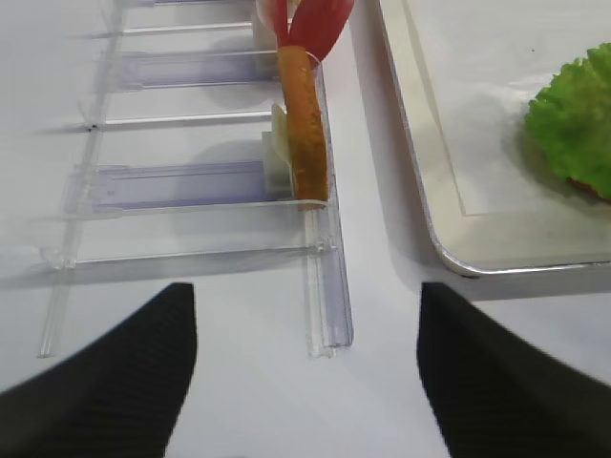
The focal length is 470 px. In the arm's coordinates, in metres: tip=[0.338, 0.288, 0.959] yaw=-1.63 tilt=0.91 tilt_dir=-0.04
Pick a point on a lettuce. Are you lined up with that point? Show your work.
Lettuce: at (578, 118)
Where the gripper would land if lowered straight down: (313, 403)
Gap right in the image ≈ 0.153 m
Gap up in the image ≈ 0.140 m
Image right, in the arm's axes = (cos(yaw), sin(yaw)) = (cos(-1.63), sin(-1.63)) = (-0.059, -0.998)
Image up, in the arm's axes = (-sin(yaw), cos(yaw)) = (0.998, -0.059)
Move = gap right × image right + gap up × image up = 0.153 × (-0.059, -0.998) + 0.140 × (0.998, -0.059) = (0.131, -0.161) m
Target = tip + move = (0.338, 0.288) + (0.131, -0.161) = (0.469, 0.127) m
Length of the move = √(0.131² + (-0.161)²) = 0.208 m
Lined up (within 0.02 m)? 0.208 ≥ 0.02, so no
